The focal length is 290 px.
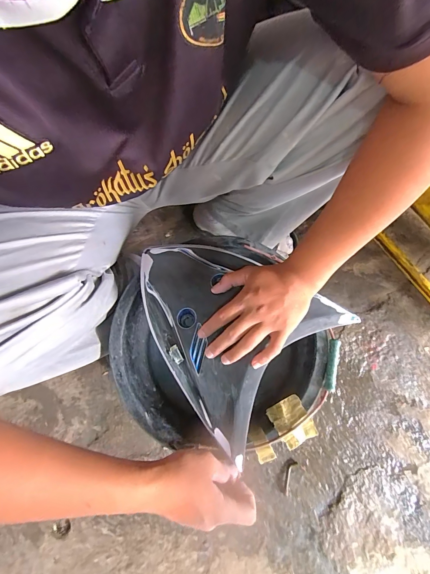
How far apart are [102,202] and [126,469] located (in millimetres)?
301

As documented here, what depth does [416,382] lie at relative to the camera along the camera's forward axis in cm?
66.5

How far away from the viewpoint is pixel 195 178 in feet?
1.51

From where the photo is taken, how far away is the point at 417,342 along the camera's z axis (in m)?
0.68

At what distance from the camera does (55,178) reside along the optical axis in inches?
10.10

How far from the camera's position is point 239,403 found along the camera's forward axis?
0.38m

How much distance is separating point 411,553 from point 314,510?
213 mm

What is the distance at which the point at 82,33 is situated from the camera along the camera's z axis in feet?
0.53

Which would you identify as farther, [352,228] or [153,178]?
[153,178]

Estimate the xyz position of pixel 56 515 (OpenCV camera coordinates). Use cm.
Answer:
(-13.9, 20.2, 25.5)

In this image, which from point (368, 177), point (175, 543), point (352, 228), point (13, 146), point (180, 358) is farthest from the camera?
point (175, 543)

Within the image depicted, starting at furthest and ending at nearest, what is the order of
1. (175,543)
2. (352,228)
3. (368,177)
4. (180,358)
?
(175,543) > (180,358) > (352,228) > (368,177)

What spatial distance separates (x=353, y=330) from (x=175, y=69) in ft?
2.14

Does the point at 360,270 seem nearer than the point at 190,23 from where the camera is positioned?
No

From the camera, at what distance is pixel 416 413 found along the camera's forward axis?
0.65 metres

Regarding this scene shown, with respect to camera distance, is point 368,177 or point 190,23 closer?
point 190,23

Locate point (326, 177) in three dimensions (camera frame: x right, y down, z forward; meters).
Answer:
(0.147, -0.145, 0.382)

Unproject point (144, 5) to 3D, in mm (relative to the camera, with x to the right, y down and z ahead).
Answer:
(-43, -172, 177)

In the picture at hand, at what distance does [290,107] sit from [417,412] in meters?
0.69

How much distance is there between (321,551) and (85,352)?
2.089ft

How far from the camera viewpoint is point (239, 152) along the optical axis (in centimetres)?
38.0

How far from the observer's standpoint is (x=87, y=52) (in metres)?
0.18

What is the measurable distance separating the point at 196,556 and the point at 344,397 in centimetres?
45.4
